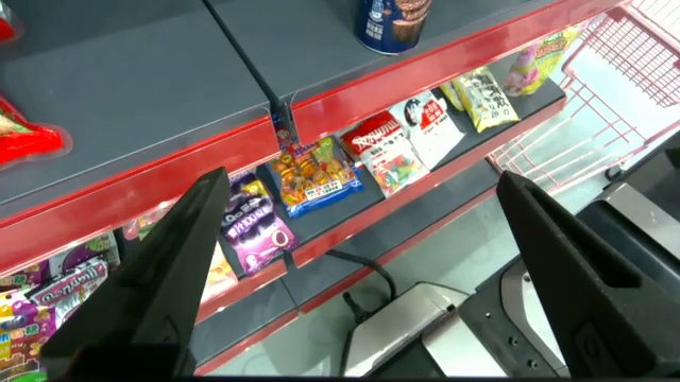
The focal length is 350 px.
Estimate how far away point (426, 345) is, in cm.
32.9
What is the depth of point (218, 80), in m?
0.294
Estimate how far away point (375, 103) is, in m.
0.334
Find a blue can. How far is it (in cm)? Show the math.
Pixel: (390, 19)
Endpoints: (356, 27), (422, 27)
Size in pixels = 422 - 356 = 66 px
Actual size: about 6.0 cm
Depth = focal length * actual size / size in pixels = 350 * 6.0 / 66 = 31.8 cm
